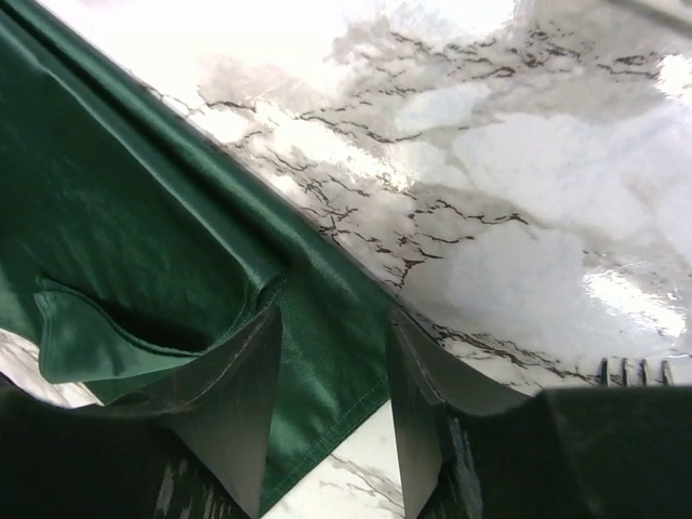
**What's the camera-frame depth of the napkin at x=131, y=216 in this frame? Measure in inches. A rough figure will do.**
8

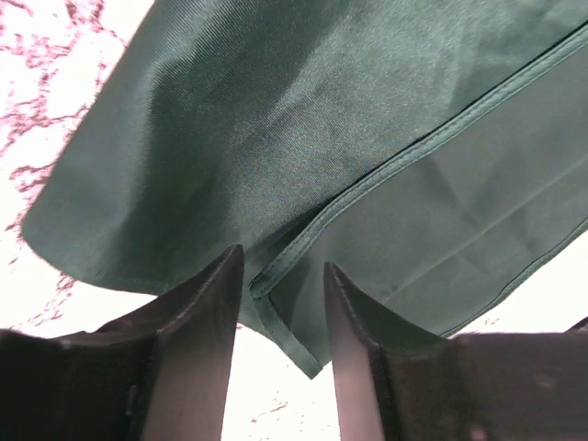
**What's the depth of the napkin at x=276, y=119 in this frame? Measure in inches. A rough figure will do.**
5

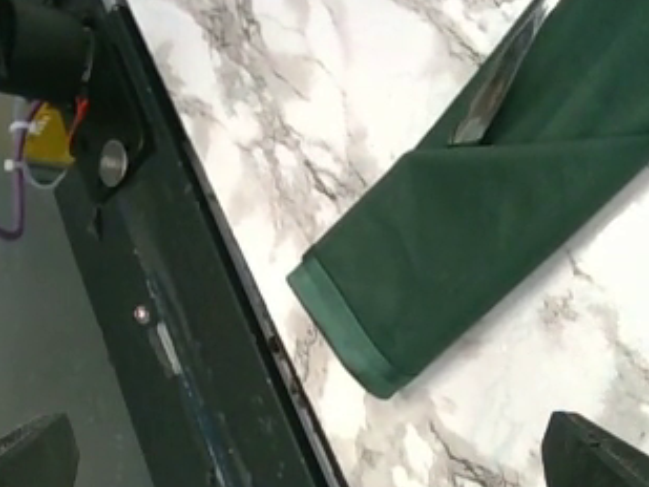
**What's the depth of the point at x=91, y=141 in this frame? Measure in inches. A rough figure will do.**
22

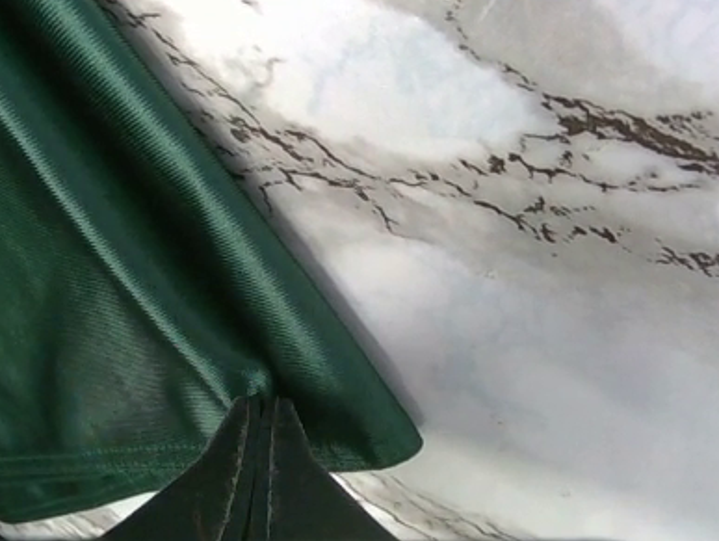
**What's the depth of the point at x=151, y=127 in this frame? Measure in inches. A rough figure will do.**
5

